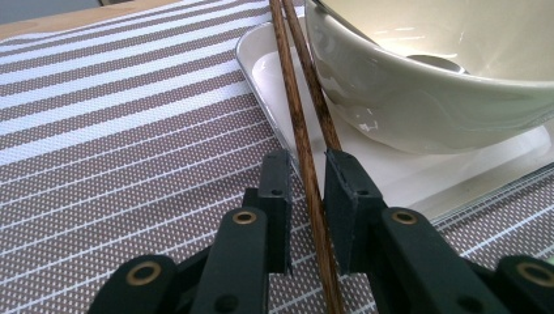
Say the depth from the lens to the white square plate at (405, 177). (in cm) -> about 13.6 centimetres
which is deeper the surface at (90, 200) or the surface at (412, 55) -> the surface at (412, 55)
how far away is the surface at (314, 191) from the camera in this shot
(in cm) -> about 10.2 centimetres
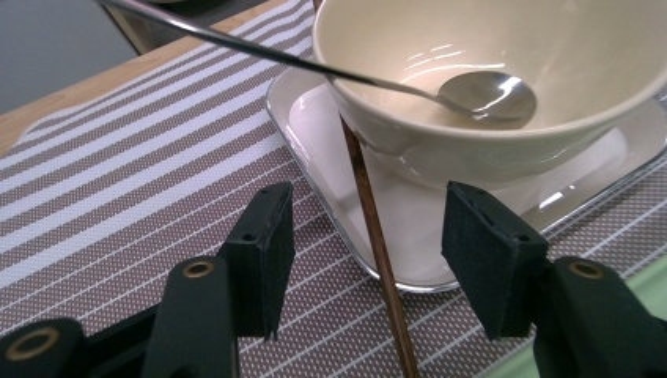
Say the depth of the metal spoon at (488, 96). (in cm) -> about 17.0 centimetres
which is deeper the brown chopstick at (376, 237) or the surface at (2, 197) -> the surface at (2, 197)
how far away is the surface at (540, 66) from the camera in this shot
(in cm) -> about 16.2 centimetres
